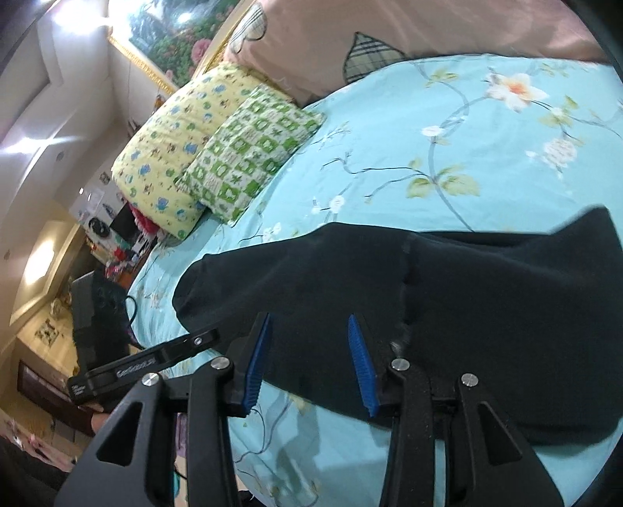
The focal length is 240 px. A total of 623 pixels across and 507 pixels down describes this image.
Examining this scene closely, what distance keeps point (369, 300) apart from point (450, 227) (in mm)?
96

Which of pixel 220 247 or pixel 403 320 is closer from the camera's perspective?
pixel 403 320

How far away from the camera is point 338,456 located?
0.406 feet

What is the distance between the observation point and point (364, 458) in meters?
0.112

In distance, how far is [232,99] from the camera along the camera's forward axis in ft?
1.801

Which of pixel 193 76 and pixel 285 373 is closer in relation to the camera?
pixel 285 373

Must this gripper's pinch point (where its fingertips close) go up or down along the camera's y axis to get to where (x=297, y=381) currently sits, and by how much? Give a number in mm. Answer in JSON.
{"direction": "down", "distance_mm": 64}

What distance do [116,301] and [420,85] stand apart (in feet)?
1.761

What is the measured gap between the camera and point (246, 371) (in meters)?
0.077

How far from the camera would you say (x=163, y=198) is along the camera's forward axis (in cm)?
52.8

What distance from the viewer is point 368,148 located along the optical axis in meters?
0.330

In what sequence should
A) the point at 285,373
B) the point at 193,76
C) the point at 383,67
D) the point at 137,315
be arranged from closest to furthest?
the point at 285,373 → the point at 383,67 → the point at 137,315 → the point at 193,76

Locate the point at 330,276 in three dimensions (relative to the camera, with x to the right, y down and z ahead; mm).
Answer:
(18, 14, 211)

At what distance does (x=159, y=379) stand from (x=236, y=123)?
1.973 feet

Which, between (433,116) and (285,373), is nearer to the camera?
(285,373)

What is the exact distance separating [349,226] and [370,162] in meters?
0.142

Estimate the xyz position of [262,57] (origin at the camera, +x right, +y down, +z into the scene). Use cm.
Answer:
(-12.8, -54.8, 47.5)

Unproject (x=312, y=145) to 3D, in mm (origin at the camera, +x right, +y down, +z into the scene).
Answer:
(5, -246, 480)

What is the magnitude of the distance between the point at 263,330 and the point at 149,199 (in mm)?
603

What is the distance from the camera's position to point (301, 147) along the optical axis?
0.510 meters

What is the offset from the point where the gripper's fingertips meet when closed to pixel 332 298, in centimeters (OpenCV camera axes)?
(1.8, -0.4, 7.0)

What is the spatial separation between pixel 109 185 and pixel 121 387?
10.082 ft

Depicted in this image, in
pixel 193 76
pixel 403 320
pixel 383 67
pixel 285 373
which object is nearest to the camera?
pixel 403 320

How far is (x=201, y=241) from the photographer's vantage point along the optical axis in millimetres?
555

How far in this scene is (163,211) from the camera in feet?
1.751

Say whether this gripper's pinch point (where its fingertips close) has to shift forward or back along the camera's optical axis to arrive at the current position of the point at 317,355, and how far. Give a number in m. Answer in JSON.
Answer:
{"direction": "forward", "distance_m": 0.052}

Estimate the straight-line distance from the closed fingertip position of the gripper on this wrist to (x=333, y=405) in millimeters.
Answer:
74
